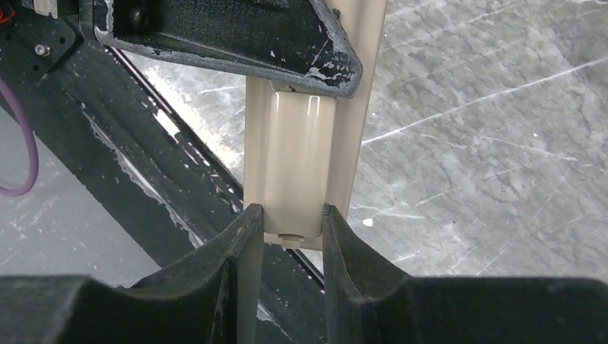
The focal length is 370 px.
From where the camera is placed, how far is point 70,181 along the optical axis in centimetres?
38.9

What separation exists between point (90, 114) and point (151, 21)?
0.312 m

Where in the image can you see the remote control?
(364, 63)

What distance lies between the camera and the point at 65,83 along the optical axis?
374mm

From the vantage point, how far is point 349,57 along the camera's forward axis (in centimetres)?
12.0

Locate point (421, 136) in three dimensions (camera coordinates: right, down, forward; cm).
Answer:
(11.5, -3.5, 36.0)

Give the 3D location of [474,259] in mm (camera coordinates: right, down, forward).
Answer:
(174, 89, 374)

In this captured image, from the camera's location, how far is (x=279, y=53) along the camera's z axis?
0.120 metres

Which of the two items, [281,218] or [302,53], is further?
[281,218]

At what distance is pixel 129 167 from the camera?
0.382 metres

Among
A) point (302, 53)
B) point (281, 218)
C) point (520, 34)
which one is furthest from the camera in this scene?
point (520, 34)

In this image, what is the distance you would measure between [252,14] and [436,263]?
33.6cm

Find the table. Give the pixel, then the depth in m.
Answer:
[534,88], 0.346 m

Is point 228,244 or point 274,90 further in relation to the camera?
point 274,90

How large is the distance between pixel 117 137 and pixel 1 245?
18.5 centimetres

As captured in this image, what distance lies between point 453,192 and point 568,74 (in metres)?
0.154

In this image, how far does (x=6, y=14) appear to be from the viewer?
359mm

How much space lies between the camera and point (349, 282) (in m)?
0.072

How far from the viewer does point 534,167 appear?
0.357 metres
